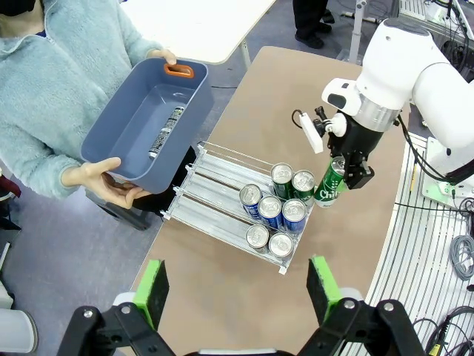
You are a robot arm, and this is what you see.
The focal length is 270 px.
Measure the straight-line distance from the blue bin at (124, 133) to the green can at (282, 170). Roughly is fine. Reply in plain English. Straight-line distance, the blue bin at (124, 133) to the green can at (282, 170): 39 cm.
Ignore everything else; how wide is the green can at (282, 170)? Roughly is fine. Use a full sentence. The estimated width of the green can at (282, 170) is 4 cm.
